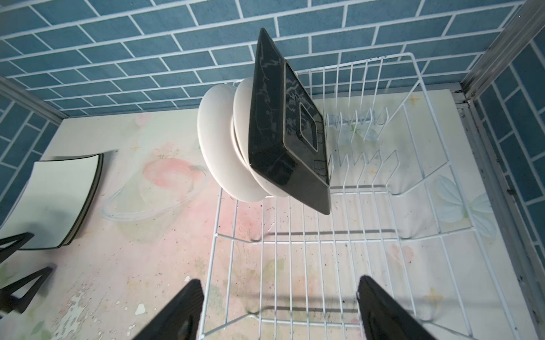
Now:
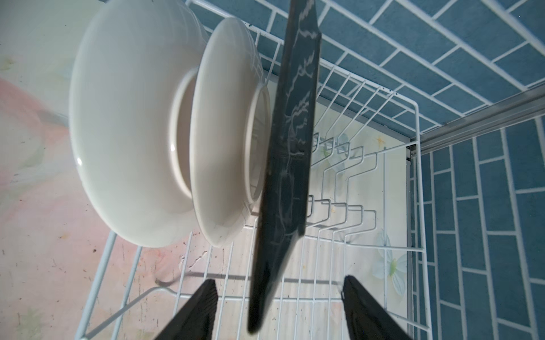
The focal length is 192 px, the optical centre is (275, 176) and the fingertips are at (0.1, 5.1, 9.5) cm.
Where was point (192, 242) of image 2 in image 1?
[266, 214]
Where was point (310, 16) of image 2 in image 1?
[266, 54]
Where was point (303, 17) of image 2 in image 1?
[262, 58]
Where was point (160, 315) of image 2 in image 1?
[256, 260]
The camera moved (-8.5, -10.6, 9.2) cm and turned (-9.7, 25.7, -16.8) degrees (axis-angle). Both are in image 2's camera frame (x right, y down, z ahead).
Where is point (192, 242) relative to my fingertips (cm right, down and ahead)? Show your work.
In image 1: (266, 214)
Lens distortion: small
Corrected for the turn = (266, 214) rotated by (9.7, -25.7, 16.8) degrees = (166, 165)
Parallax in y = 165 - 242 = -77 px
Pixels from centre = 165 - 176 = -11 px
Depth = (focal length × move down - pixels from centre × move ahead) / parallax = (192 × (-10.6) - (-11) × 9.2) / (-77) = (-2035.2 - (-101.2)) / (-77) = -1934 / (-77) = 25.1 cm
Right of the camera ≈ -10.9 cm
Down from the camera ≈ 8.2 cm
From the fingertips = (right, down, depth) - fingertips = (-10.9, 8.2, 25.1) - (0.1, 5.1, 9.5) = (-11.0, 3.1, 15.6) cm
Would closing now pinch that exact spot? no
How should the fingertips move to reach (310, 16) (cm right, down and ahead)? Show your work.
In image 1: (266, 54)
Lens distortion: small
Corrected for the turn = (266, 54) rotated by (9.7, -25.7, 16.8) degrees = (217, -23)
Parallax in x = 217 - 310 = -93 px
Pixels from centre = 217 - 275 = -58 px
Depth = (focal length × move right - pixels from centre × move ahead) / parallax = (192 × (-8.5) - (-58) × 9.2) / (-93) = (-1632 - (-533.6)) / (-93) = -1098.4 / (-93) = 11.8 cm
Right of the camera ≈ 2.2 cm
Down from the camera ≈ -9.2 cm
From the fingertips = (right, down, depth) - fingertips = (2.2, -9.2, 11.8) - (0.1, 5.1, 9.5) = (2.1, -14.3, 2.3) cm
Would closing now pinch that exact spot? no
